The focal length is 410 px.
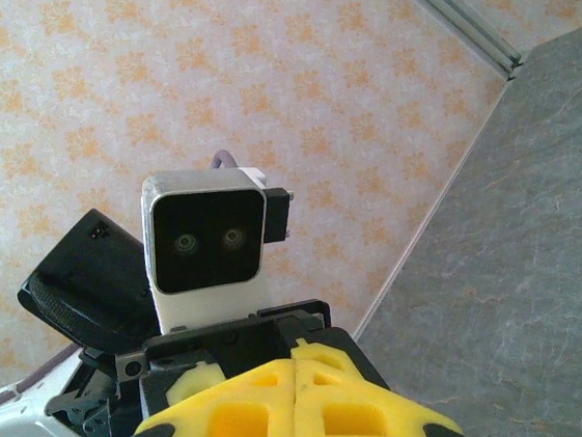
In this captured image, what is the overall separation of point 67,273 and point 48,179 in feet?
1.59

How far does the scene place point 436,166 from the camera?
0.76m

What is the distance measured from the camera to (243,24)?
671 millimetres

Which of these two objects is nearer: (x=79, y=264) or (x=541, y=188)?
(x=79, y=264)

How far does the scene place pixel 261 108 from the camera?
0.69 meters

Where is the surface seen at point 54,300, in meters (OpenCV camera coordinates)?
(-0.131, 0.045, 0.224)

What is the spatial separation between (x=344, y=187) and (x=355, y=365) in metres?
0.60

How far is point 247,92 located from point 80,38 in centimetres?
26.4

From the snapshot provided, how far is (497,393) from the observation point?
38.1cm

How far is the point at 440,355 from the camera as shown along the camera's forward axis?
1.556ft

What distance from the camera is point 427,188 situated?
762mm

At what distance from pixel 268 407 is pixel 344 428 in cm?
1.5

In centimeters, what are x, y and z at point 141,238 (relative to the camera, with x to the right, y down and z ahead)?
(-24.3, 3.2, 66.1)

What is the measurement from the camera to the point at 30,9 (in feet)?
2.00

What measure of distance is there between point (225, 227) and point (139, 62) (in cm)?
59.2

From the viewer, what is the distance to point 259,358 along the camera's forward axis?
0.17 metres

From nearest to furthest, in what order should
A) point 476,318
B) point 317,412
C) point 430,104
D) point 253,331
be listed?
point 317,412
point 253,331
point 476,318
point 430,104

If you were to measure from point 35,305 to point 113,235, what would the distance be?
0.06 m

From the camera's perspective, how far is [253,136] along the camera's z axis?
2.268 feet

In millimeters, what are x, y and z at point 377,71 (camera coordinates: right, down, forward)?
(153, -262, 722)

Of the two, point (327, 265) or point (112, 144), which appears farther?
point (327, 265)

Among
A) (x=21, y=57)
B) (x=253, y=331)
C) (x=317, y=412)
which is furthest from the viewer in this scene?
(x=21, y=57)
